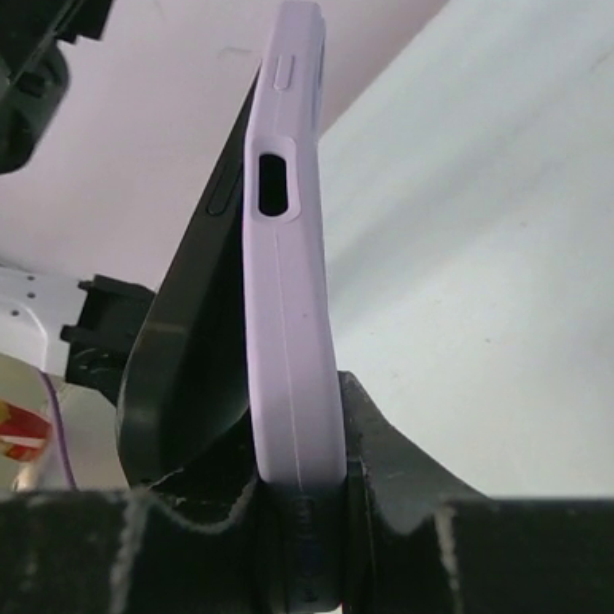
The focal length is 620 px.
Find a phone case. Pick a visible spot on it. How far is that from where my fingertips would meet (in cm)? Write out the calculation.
Where the fingertips would meet: pixel (313, 381), depth ≈ 14.9 cm
Phone case: pixel (293, 244), depth ≈ 10.0 cm
Forward = object depth - fingertip depth = 10.0 - 14.9 = -4.9 cm
Right of the fingertips ≈ -0.3 cm
Down from the fingertips ≈ -2.7 cm
Total distance = sqrt(forward^2 + right^2 + down^2) = sqrt((-4.9)^2 + (-0.3)^2 + (-2.7)^2) = 5.6 cm
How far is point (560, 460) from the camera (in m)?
0.28
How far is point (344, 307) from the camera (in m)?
0.48
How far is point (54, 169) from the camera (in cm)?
72.5
